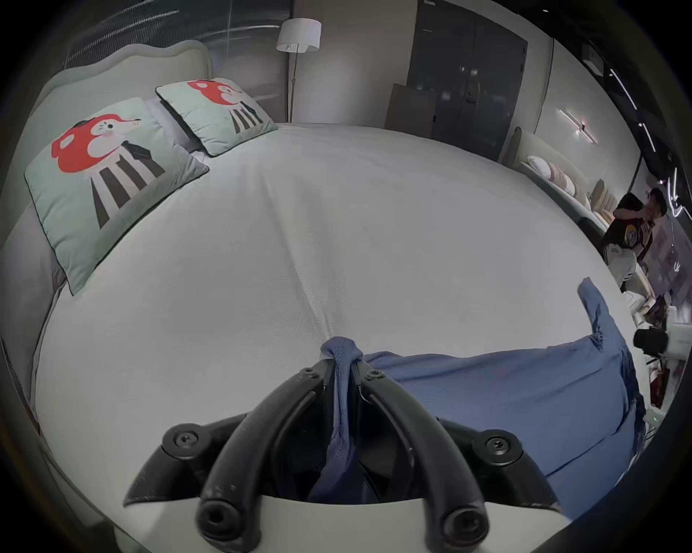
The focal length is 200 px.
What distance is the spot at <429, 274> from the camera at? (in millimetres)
216 mm.

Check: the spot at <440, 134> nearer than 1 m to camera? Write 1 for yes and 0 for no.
0

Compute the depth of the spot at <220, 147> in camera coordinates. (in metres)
0.479 m.

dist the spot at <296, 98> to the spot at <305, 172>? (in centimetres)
234.3 cm.

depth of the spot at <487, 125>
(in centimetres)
170.6 cm.

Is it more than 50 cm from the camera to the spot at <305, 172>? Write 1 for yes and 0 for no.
0

